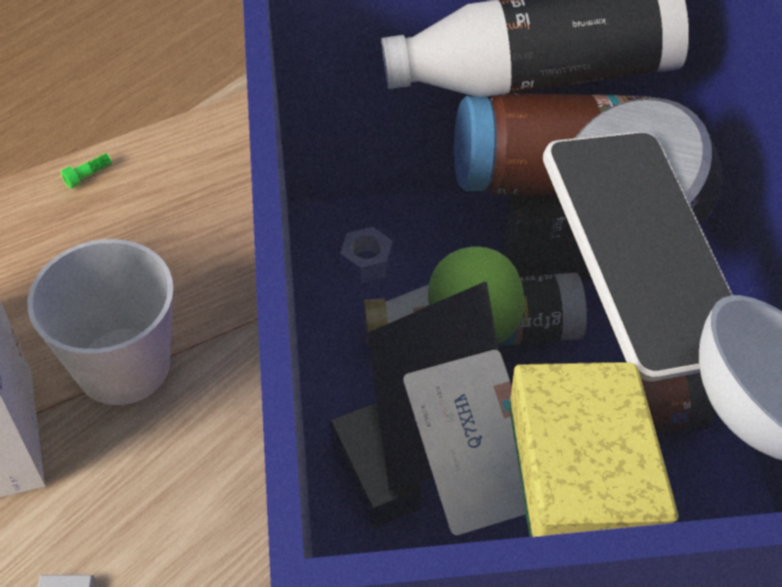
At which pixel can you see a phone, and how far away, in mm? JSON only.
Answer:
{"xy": [639, 247], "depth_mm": 579}

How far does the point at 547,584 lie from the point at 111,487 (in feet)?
1.12

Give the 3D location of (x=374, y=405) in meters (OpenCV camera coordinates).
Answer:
(-0.010, 0.067, 0.688)

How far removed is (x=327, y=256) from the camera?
0.79 m

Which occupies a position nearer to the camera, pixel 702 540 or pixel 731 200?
pixel 702 540

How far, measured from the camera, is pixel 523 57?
65.9 cm

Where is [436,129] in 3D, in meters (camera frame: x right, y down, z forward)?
(0.031, -0.112, 0.780)

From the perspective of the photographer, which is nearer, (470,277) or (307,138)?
(470,277)

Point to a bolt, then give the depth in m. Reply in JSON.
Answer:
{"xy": [84, 170], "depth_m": 0.827}

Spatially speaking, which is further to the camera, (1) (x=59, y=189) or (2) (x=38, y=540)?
(1) (x=59, y=189)

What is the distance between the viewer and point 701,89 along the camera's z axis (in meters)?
0.74

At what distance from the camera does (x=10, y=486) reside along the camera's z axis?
673 millimetres

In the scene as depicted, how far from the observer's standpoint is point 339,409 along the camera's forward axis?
0.72 m

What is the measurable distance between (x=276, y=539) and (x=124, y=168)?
0.48 meters

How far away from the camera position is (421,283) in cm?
77.7

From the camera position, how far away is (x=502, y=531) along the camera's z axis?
26.23 inches

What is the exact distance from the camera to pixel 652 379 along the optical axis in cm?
54.5

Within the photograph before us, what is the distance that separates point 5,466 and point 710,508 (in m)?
0.41

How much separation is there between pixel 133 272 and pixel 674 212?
33.3 cm
